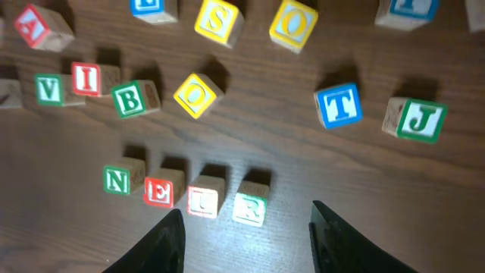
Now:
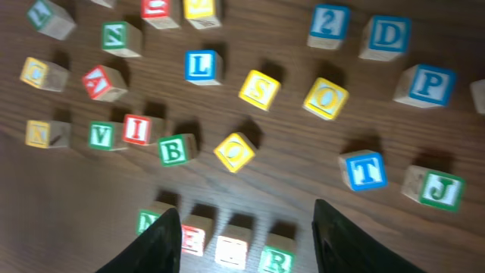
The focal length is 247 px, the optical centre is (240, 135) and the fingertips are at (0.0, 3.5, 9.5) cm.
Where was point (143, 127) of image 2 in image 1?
[94, 76]
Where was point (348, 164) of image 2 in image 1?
[320, 99]
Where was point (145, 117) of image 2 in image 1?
[93, 65]
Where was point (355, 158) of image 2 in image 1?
[328, 92]
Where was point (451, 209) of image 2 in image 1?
[431, 140]
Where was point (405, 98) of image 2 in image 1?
[386, 16]
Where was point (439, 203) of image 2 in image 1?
[419, 135]
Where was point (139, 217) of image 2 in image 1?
[105, 174]
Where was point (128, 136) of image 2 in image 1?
[78, 88]
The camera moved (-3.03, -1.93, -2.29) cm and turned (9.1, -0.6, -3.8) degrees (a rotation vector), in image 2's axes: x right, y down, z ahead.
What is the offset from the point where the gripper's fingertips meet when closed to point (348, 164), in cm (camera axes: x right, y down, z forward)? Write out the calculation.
Match in image 1: (320, 99)
Lens distortion: small
Without the rotation = (320, 99) rotated by (-9.1, 0.6, 3.8) degrees = (323, 144)
Shift in x = 323 − 348 = -25 px
Pixels from centre = 323 − 240 = 83 px
Depth = (focal length × move right − pixels from centre × move ahead) / shift = (247 × (-3.03) − 83 × (-2.29)) / (-25) = (-748.41 − (-190.07)) / (-25) = -558.34 / (-25) = 22.3 cm
Right of the camera = (x − centre x) × depth / focal length = (348 − 240) × 22.3 / 247 = 9.8 cm
Down from the camera = (y − centre y) × depth / focal length = (164 − 135) × 22.3 / 247 = 2.6 cm
Offset = (right, down, depth) − fingertips = (9.8, 2.6, 22.3) − (0.0, 3.5, 9.5) = (9.8, -0.9, 12.8) cm
If I closed now, would that point be between the fingertips? no
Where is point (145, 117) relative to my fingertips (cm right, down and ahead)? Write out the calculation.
Match in image 1: (93, 65)
Lens distortion: small
Without the rotation = (93, 65) rotated by (-9.1, 0.6, 3.8) degrees = (105, 97)
Shift in x = 105 − 145 = -40 px
Pixels from centre = 105 − 240 = -135 px
Depth = (focal length × move right − pixels from centre × move ahead) / shift = (247 × (-3.03) − (-135) × (-2.29)) / (-40) = (-748.41 − 309.15) / (-40) = -1057.56 / (-40) = 26.4 cm
Right of the camera = (x − centre x) × depth / focal length = (145 − 240) × 26.4 / 247 = -10.2 cm
Down from the camera = (y − centre y) × depth / focal length = (117 − 135) × 26.4 / 247 = -1.9 cm
Offset = (right, down, depth) − fingertips = (-10.2, -1.9, 26.4) − (0.0, 3.5, 9.5) = (-10.2, -5.4, 16.9) cm
If I closed now, would that point be between the fingertips? no
